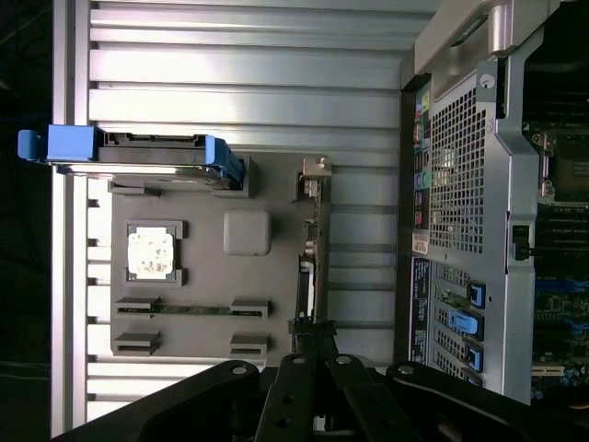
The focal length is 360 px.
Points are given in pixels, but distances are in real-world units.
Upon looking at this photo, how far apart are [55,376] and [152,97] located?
0.305 meters

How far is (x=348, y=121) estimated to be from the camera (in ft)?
1.218

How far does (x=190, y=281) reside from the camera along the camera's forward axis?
1.194ft

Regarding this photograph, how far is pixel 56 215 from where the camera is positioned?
0.367m

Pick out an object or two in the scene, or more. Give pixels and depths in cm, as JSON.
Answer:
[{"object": "grey block", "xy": [248, 230], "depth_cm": 22.4}, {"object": "blue carrier", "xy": [74, 143], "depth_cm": 20.8}, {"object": "thin strip", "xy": [310, 243], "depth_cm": 29.7}, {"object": "processor chip", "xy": [152, 251], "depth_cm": 34.8}, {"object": "memory stick", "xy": [188, 310], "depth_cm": 34.8}]

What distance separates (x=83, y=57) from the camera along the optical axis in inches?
14.41

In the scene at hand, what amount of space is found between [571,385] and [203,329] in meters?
0.368

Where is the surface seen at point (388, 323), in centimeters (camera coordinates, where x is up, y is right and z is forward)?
(-10.2, 9.9, 37.7)

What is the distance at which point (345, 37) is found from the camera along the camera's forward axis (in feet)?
1.210

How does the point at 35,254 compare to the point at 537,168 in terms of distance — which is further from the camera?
the point at 35,254

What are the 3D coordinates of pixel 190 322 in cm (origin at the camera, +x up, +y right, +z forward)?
(-9.8, -10.4, 36.5)

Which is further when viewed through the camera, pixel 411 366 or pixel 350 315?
pixel 350 315

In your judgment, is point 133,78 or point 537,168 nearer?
point 537,168

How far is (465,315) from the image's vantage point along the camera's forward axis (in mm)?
240

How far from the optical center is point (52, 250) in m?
0.368

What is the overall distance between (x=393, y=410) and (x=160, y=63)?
38.9cm

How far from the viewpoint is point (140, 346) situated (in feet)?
1.127

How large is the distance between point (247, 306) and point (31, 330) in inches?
50.79
